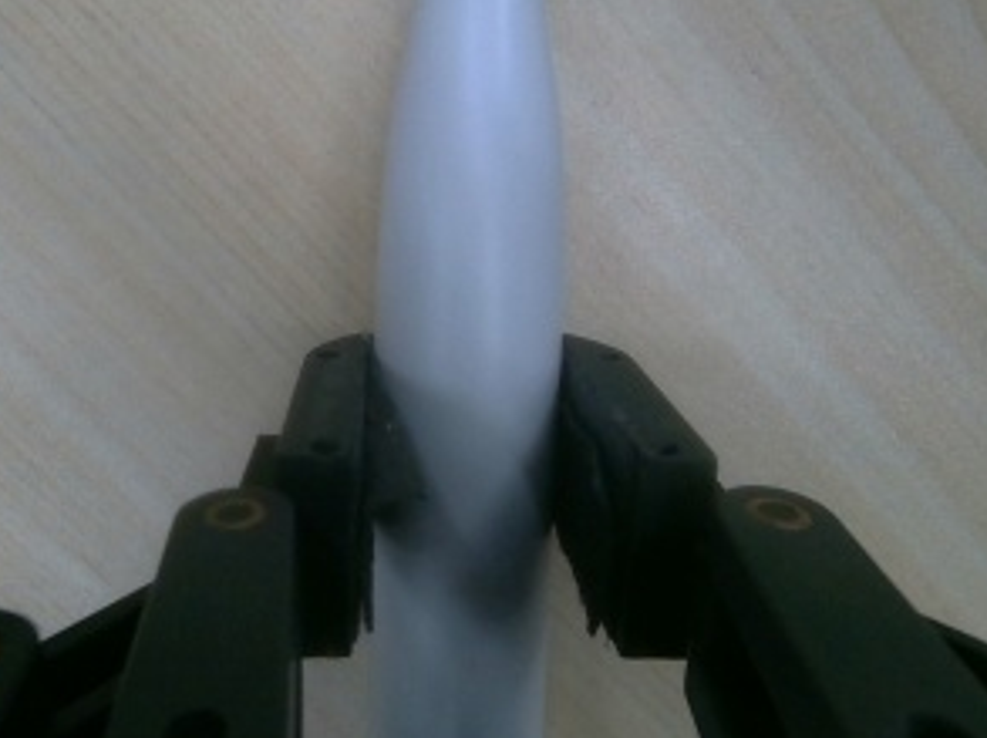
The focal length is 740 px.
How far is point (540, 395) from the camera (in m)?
0.086
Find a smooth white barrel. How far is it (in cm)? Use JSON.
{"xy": [473, 278], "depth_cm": 8.2}
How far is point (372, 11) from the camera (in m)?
0.110
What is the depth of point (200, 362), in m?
0.119
